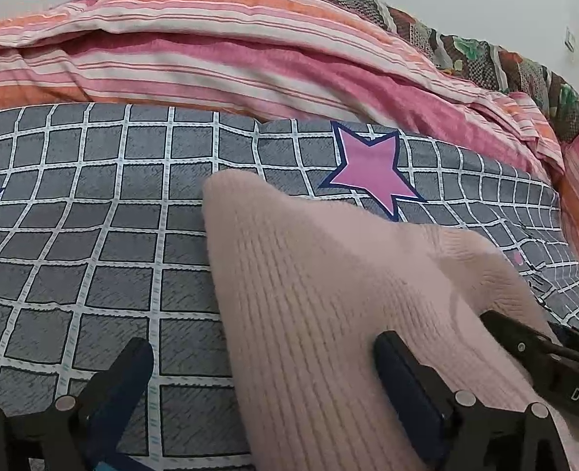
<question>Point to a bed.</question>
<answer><21, 260></answer>
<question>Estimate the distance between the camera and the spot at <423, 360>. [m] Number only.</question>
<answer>0.107</answer>
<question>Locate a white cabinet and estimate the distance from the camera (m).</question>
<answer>not in frame</answer>
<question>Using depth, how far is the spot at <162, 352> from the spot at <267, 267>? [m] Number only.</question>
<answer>0.064</answer>
